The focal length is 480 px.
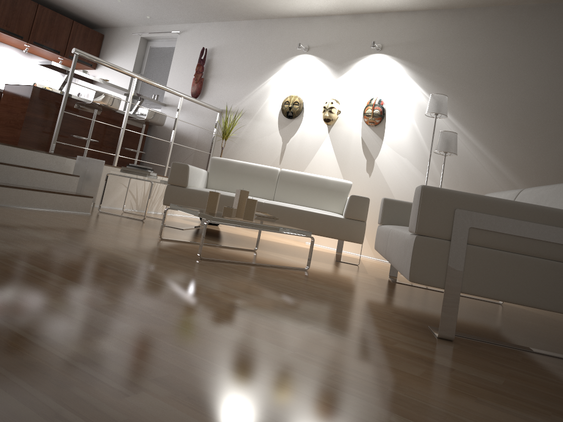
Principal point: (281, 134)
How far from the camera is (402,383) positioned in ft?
4.08

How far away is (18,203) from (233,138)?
124 inches

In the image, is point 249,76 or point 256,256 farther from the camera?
point 249,76

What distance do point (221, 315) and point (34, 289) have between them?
580mm

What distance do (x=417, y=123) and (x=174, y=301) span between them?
4.02m

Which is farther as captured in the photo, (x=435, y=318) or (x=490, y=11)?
(x=490, y=11)

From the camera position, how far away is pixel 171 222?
15.8ft

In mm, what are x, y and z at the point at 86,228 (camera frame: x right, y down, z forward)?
(-1274, 617, 3147)

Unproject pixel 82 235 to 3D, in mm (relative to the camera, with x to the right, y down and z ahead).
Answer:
(-1154, 589, 2794)

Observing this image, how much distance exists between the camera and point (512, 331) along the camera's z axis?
234cm

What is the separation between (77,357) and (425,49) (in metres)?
4.94

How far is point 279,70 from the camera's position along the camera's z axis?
627 centimetres

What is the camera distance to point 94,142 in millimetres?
6436

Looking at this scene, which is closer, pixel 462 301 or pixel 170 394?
pixel 170 394

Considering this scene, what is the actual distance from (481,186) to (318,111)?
2.04 meters

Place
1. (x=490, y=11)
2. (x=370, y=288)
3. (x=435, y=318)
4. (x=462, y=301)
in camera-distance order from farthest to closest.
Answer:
(x=490, y=11) > (x=462, y=301) > (x=370, y=288) > (x=435, y=318)

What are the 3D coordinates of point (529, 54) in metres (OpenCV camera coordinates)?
(2.44, -0.78, 4.73)

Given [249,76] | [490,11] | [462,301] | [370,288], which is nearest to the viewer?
[370,288]

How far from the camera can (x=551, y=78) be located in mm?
4584

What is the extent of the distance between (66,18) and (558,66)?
275 inches

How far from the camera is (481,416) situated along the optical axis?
1.12 m

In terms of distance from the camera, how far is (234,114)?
650 cm

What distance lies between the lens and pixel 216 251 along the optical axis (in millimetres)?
3236
